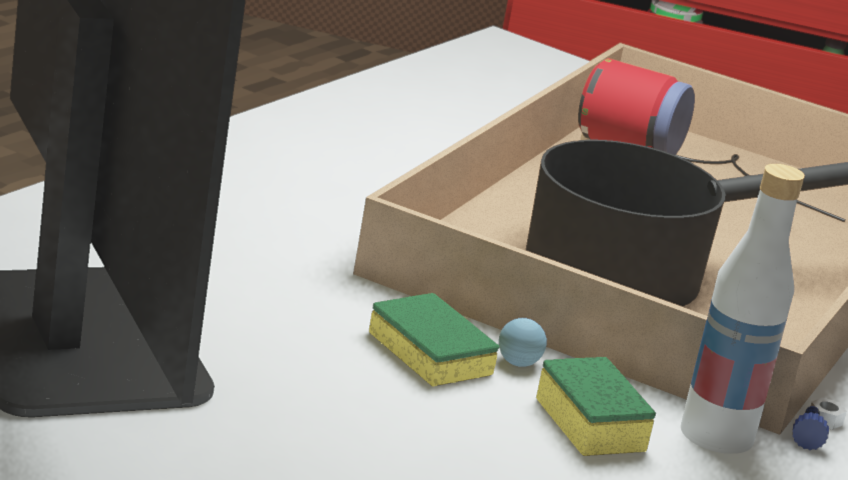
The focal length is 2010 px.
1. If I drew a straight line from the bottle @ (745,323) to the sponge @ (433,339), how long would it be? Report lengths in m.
About 0.25 m, straight-line.
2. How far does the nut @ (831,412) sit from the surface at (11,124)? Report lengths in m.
Just about 2.35 m.
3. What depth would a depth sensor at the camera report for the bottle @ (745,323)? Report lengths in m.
The camera is 1.54 m from the bottle @ (745,323).
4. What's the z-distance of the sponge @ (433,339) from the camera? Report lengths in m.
1.62 m or so.
